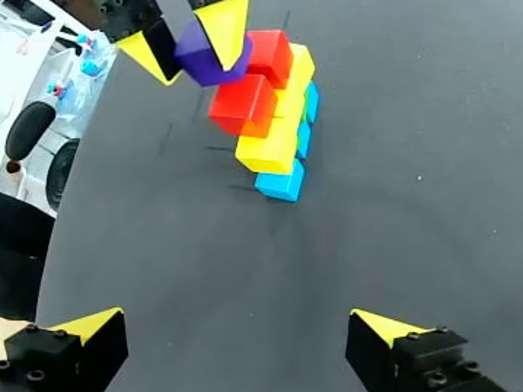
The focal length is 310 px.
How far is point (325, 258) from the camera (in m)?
0.244
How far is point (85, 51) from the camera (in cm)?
118.6
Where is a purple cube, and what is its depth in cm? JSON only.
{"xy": [195, 56], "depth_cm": 14.7}
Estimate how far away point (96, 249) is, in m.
0.362
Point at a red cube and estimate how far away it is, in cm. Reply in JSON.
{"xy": [244, 104], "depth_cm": 17.1}
